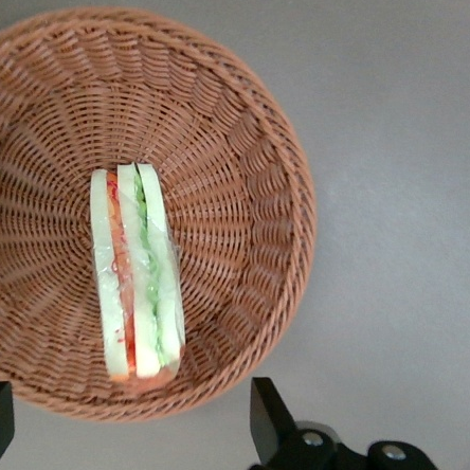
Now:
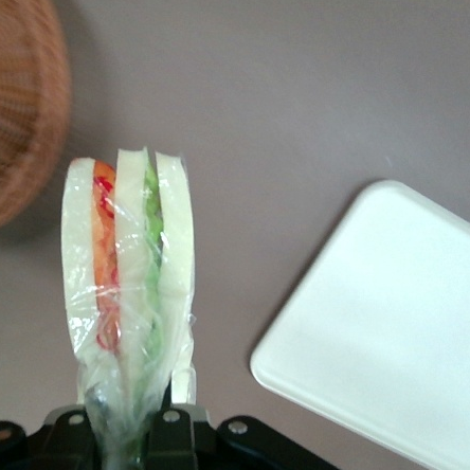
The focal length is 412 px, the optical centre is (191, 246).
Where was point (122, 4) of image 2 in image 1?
[349, 166]
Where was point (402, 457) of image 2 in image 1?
out of view
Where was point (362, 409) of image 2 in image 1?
out of view
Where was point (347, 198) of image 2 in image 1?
out of view
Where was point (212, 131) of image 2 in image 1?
[418, 311]
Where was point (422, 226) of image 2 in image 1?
out of view
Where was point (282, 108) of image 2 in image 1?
out of view
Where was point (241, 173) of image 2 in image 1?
[441, 358]
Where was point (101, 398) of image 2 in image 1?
moved
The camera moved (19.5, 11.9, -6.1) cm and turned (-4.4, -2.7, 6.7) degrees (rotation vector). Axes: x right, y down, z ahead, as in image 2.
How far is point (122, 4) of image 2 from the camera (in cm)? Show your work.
Same point in image 1: (349, 166)
Lens distortion: small
Without the rotation = (349, 166) rotated by (4.4, 2.7, -6.7) degrees = (362, 111)
Disparity in x = 362 - 122 = 240 px
Pixels from centre = 362 - 191 = 171 px
Depth = (focal length * move right - pixels from centre * move ahead) / disparity = (412 * 19.5 - 171 * (-6.1)) / 240 = (8034 - (-1043.1)) / 240 = 9077.1 / 240 = 37.8 cm
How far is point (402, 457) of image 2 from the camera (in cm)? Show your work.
Same point in image 1: out of view, so can't triangulate
Depth by eye ~ 50.9 cm
